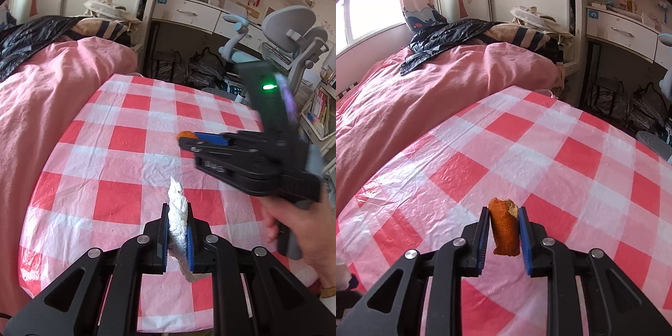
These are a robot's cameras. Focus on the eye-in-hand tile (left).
(1) Looking at this photo, what's the depth of the spot at pixel (76, 202)? (in m)
Solution: 0.167
(2) Which is more close to camera, the red-and-white checked table at (123, 160) or the crumpled white tissue at (178, 219)?
Solution: crumpled white tissue
(3) Is the spot at pixel (117, 143) further away from the camera than the spot at pixel (70, 70)?
Solution: no
